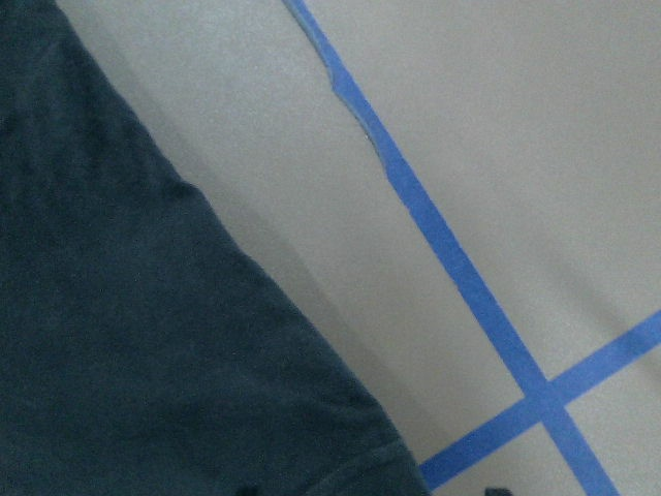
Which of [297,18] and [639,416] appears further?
[297,18]

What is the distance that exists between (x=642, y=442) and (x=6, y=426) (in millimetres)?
230

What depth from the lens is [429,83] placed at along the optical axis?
19.0cm

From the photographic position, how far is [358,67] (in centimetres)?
19.2

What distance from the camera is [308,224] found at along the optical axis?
7.24 inches

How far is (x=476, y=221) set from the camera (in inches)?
7.20

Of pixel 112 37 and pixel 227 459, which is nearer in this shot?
pixel 227 459

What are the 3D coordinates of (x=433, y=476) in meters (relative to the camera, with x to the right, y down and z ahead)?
(0.036, 0.083, 0.172)

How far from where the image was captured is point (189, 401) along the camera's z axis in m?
0.17

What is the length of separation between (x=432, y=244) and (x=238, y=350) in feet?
0.27

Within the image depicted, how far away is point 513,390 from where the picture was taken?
0.17 meters

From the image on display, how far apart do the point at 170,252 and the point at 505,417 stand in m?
0.14

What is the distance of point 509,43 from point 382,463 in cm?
16.7

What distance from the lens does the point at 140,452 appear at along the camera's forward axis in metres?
0.17

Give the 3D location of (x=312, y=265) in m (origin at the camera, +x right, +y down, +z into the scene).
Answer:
(-0.007, 0.007, 0.182)

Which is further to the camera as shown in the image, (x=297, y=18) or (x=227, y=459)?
(x=297, y=18)

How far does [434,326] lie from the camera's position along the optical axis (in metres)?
0.18

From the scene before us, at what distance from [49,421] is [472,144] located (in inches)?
7.39

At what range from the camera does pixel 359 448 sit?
0.16m

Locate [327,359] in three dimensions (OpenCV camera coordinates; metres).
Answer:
(-0.001, 0.040, 0.168)

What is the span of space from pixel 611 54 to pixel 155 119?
185 mm
